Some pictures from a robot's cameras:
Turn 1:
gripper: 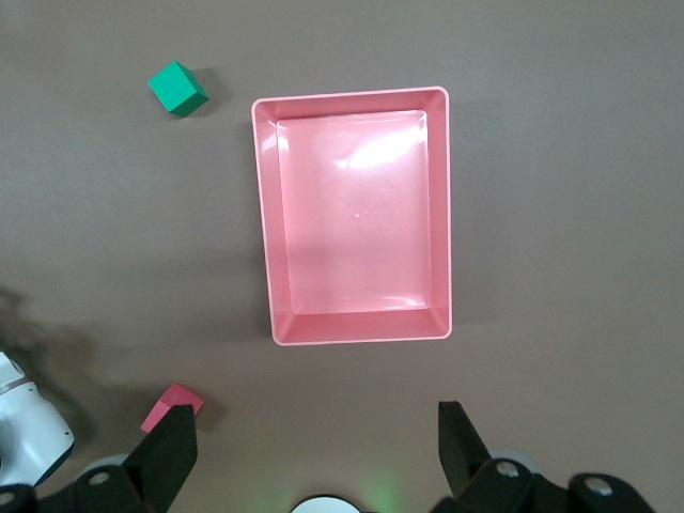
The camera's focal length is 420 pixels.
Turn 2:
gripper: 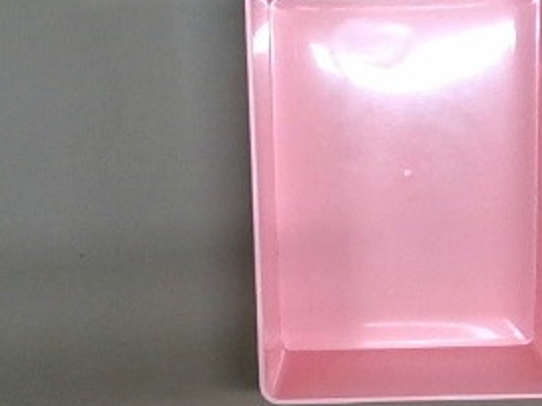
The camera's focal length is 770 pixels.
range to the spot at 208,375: 67 cm
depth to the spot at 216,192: 65 cm
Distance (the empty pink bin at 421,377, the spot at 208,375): 19 cm
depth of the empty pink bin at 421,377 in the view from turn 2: 60 cm
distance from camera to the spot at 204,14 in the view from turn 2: 64 cm
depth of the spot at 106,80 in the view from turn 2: 65 cm
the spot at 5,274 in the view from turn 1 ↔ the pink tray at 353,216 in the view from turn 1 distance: 57 cm
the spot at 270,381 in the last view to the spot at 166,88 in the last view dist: 25 cm
